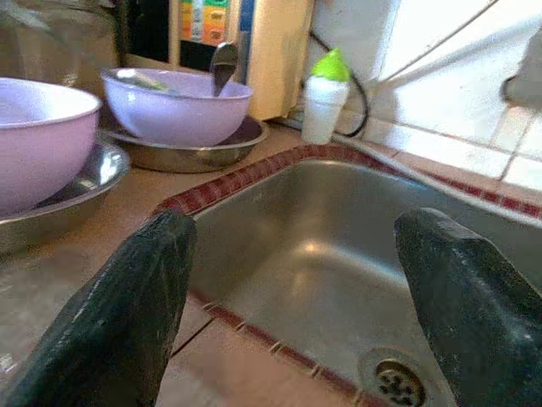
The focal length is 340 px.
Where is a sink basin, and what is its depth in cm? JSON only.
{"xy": [296, 256], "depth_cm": 45.8}
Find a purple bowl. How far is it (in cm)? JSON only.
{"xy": [192, 118], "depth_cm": 29.9}
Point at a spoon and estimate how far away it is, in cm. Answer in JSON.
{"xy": [223, 58], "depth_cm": 24.4}
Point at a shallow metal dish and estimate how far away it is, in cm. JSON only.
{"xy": [57, 215], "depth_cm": 17.1}
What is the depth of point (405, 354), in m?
0.368
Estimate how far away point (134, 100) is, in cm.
28.7
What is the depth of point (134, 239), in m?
0.075
